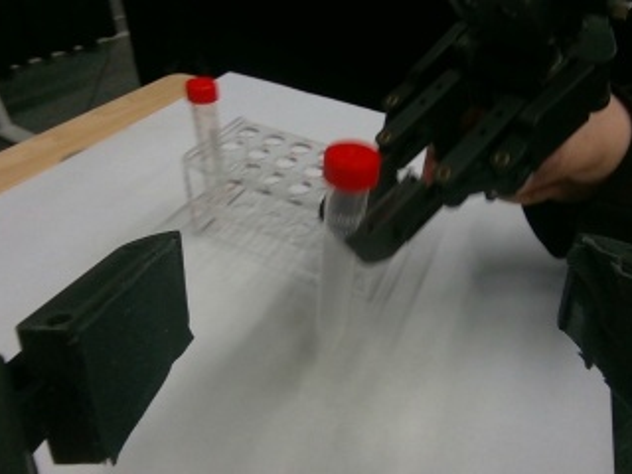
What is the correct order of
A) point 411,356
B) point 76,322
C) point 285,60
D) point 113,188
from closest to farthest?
point 76,322, point 411,356, point 113,188, point 285,60

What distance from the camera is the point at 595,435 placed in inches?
9.58

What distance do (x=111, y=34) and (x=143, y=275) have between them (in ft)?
8.876

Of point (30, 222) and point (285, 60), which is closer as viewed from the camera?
point (30, 222)

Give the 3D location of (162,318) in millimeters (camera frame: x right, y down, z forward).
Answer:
(-31, 16, 87)

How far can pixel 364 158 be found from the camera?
0.156 m

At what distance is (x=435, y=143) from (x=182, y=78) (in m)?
0.540

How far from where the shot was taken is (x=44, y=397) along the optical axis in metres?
0.067

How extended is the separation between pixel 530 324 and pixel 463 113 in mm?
179

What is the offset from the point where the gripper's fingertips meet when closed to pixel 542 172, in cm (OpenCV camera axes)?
(9.0, -3.7, 8.1)

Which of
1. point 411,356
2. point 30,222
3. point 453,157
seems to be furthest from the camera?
point 30,222

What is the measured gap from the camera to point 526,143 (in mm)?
161

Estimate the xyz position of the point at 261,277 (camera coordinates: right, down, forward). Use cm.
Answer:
(-4.1, 3.1, 32.8)

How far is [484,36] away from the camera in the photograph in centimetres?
18.8

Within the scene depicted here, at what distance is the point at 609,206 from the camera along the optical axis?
8.85 inches

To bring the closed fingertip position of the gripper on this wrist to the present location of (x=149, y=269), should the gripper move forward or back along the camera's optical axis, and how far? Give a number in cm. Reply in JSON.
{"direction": "back", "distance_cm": 3.2}

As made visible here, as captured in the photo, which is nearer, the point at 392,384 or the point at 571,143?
the point at 571,143

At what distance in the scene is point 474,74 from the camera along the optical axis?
0.189 meters

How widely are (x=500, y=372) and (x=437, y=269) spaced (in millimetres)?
95

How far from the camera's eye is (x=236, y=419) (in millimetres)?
245

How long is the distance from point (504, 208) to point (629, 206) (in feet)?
0.616

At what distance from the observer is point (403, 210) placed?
17.2 cm

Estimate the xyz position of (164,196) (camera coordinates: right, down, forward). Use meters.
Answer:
(-0.137, -0.037, 0.397)

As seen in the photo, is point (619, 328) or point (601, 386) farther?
point (601, 386)

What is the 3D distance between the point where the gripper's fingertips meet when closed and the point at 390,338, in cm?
19.2

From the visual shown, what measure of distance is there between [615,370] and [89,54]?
2667 mm

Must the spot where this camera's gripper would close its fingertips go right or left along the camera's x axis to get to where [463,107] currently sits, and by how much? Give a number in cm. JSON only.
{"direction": "right", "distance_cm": 5.6}
